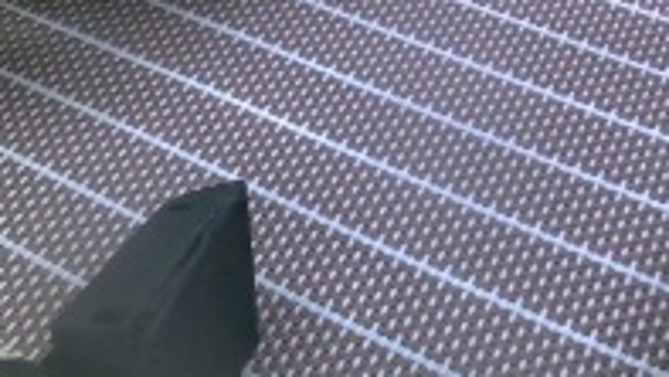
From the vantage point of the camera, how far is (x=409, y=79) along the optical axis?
0.423 ft

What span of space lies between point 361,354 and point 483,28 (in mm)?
64

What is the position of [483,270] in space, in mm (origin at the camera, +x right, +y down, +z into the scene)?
(23, 12, 109)

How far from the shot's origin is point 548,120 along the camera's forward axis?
0.399 feet

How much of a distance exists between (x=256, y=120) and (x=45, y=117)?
3.7 centimetres

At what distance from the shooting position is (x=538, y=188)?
115 millimetres

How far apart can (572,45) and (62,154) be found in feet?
0.29

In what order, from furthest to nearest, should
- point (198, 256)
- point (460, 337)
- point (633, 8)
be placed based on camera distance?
point (633, 8)
point (460, 337)
point (198, 256)

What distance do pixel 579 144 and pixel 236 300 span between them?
6.4 centimetres

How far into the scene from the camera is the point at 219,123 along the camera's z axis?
0.13 meters

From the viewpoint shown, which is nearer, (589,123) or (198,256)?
(198,256)

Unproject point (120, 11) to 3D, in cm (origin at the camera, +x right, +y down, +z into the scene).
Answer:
(-4.0, -3.3, 14.4)

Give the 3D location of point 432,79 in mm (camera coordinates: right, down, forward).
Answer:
(17, -19, 128)

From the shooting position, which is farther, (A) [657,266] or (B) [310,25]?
(B) [310,25]

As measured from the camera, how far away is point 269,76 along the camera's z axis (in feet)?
0.43

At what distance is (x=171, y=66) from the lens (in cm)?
13.6

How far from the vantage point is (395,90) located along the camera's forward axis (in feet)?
0.42

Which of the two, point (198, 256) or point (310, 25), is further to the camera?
point (310, 25)

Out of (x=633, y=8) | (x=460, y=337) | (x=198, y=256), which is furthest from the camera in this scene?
(x=633, y=8)

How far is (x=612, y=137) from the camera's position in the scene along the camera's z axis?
11.9 centimetres

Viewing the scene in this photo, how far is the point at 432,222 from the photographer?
0.11 meters

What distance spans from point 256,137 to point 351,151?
0.02 m

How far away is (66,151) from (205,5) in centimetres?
3.8
